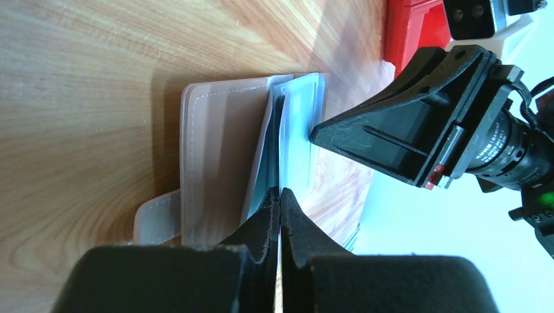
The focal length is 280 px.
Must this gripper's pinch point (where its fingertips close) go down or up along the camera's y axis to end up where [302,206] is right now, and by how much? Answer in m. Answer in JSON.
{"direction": "down", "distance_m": 0.029}

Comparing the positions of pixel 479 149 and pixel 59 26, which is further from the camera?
pixel 479 149

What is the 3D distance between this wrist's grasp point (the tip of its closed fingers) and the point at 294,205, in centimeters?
3.5

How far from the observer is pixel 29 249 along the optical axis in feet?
0.25

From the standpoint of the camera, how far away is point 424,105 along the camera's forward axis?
193mm

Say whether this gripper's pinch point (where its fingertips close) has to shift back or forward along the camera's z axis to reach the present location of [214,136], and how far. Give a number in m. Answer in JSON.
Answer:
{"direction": "back", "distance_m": 0.027}

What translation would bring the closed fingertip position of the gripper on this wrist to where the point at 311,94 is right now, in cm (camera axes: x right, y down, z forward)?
(2.2, -6.4, 5.3)

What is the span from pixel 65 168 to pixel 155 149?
0.098ft

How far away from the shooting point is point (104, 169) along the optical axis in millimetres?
88

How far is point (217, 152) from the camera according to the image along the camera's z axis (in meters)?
0.13

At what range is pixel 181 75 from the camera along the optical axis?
0.10 meters

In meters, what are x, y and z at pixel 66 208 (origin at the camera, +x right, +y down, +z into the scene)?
(-0.063, 0.014, 0.082)

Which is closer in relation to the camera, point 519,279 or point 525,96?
point 525,96

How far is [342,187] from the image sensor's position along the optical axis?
0.42 metres

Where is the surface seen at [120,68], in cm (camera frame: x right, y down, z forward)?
(-4.8, -2.7, 8.3)

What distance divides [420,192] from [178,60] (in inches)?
28.76

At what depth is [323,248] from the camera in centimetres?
7.6

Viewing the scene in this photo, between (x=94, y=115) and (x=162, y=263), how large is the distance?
68 mm

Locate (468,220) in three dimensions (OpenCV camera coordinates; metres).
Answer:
(0.443, 0.145, 0.667)

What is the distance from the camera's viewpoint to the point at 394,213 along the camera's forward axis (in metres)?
0.75

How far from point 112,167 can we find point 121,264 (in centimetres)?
6.9

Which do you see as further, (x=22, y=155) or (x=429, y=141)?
(x=429, y=141)

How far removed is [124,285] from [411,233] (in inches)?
31.81

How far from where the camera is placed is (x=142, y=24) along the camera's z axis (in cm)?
8.5

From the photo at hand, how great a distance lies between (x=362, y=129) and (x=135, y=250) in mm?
179

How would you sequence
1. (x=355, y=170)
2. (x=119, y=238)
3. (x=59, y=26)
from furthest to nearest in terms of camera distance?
(x=355, y=170), (x=119, y=238), (x=59, y=26)

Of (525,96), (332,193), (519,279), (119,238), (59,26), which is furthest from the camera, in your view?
(519,279)
